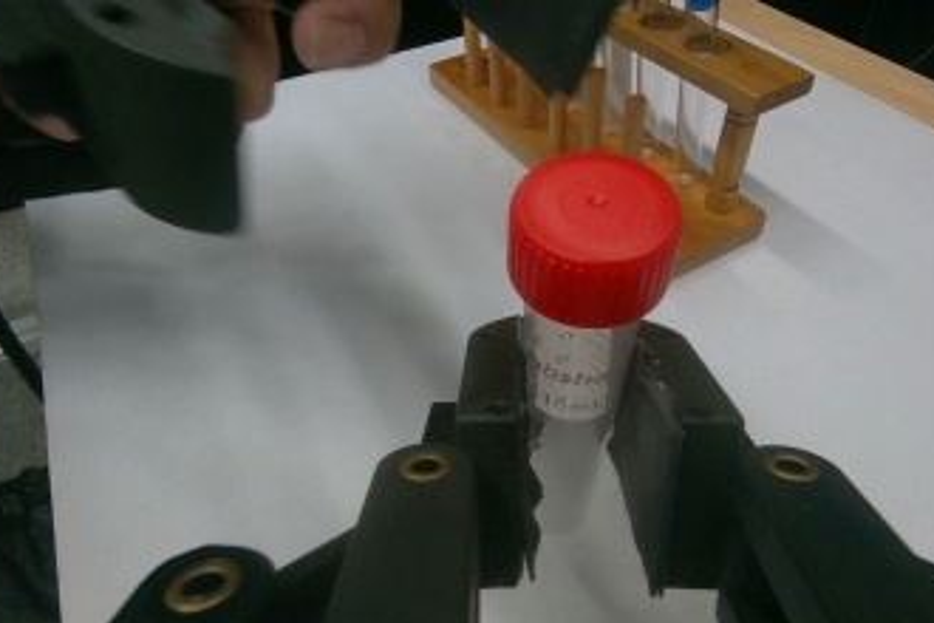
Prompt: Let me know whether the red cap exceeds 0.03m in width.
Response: No

